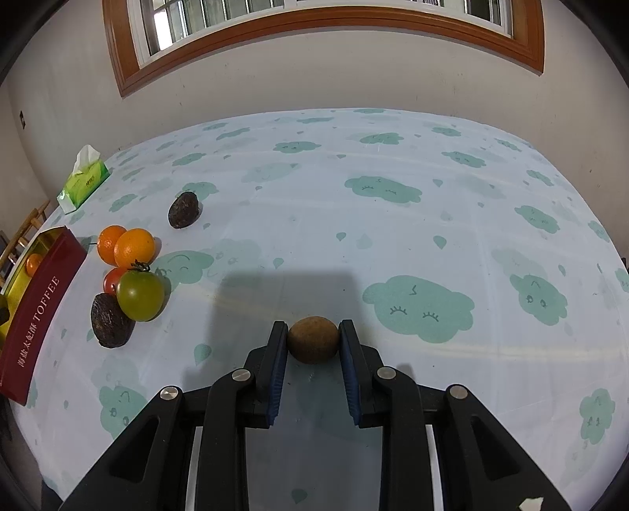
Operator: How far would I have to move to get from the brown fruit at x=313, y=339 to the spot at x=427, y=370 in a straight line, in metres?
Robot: 0.06 m
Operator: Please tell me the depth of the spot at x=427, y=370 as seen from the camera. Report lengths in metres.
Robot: 0.11 m
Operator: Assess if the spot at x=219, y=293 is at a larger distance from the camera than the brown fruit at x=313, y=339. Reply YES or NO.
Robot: YES
